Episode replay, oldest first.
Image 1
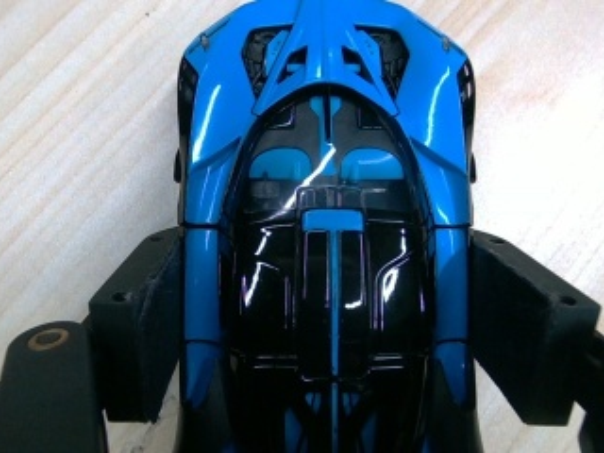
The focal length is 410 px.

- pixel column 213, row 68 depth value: 0.08 m
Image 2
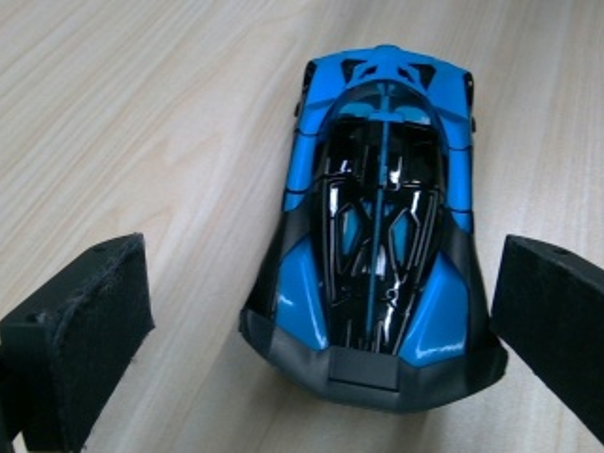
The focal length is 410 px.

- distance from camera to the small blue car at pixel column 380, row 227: 0.12 m
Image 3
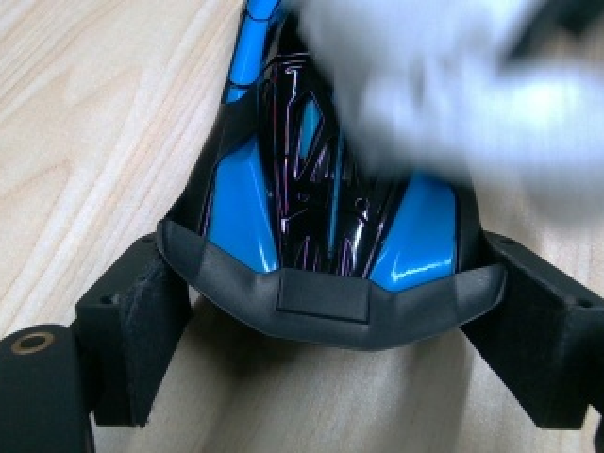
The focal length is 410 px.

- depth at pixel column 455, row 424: 0.10 m
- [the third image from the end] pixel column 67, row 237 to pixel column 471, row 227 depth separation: 0.04 m
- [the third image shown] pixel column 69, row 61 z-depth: 0.14 m
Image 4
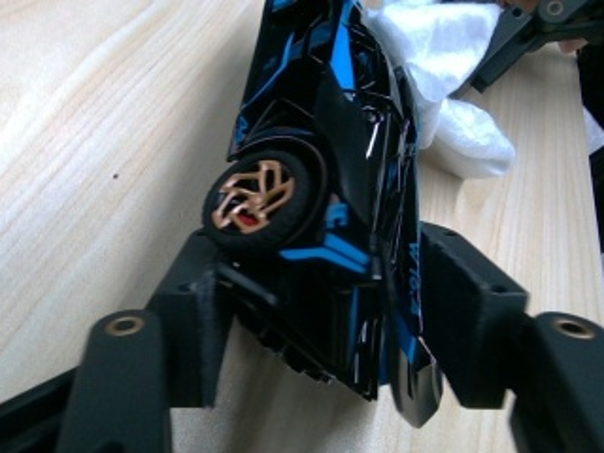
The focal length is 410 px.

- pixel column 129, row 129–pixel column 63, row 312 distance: 0.06 m
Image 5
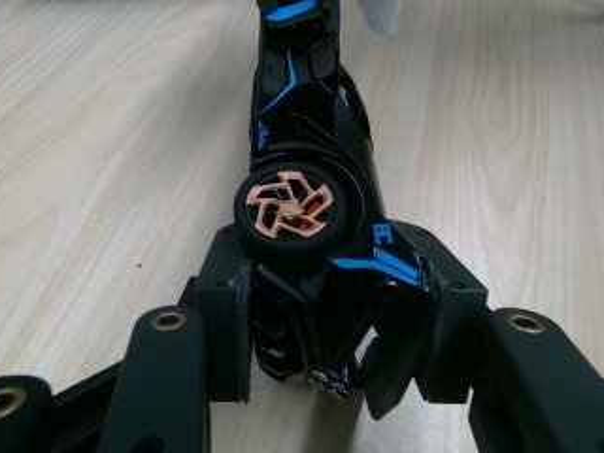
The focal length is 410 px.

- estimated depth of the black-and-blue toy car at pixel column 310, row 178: 0.09 m
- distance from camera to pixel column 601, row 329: 0.14 m
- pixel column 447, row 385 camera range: 0.07 m
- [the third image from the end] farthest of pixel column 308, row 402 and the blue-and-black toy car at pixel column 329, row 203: Pixel column 308, row 402
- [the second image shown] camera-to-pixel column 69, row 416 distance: 0.06 m
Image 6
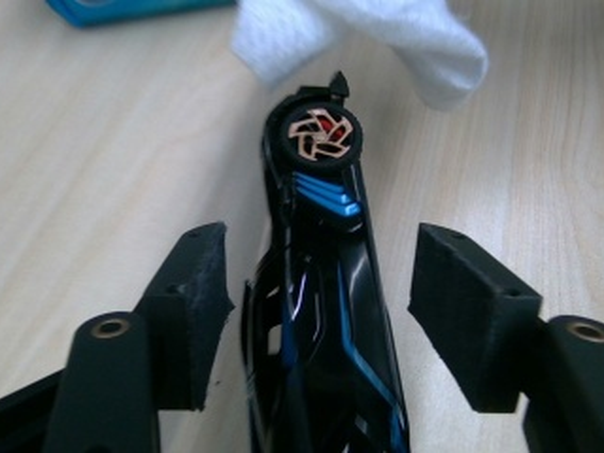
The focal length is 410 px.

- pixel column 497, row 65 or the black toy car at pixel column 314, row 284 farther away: Pixel column 497, row 65
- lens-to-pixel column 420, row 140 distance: 0.19 m
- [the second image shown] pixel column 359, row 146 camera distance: 0.14 m
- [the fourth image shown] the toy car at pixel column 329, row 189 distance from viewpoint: 0.08 m
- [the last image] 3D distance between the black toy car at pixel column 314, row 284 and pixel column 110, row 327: 0.04 m
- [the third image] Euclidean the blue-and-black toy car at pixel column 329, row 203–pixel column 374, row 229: 0.01 m
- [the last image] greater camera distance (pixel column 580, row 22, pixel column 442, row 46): Pixel column 580, row 22
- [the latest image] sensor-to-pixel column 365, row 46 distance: 0.21 m
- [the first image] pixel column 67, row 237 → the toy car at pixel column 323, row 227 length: 0.08 m
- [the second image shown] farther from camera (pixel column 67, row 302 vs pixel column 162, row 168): Pixel column 162, row 168
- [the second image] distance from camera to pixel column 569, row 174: 0.17 m
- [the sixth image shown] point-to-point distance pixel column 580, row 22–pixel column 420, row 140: 0.12 m
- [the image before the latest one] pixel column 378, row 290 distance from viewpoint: 0.08 m
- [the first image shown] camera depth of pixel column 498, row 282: 0.07 m
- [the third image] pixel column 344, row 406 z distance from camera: 0.10 m
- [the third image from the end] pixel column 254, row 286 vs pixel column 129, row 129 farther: Pixel column 129, row 129
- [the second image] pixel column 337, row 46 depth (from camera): 0.21 m
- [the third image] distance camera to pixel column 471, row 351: 0.11 m
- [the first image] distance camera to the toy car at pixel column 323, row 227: 0.08 m
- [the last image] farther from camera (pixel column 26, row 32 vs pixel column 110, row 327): Pixel column 26, row 32
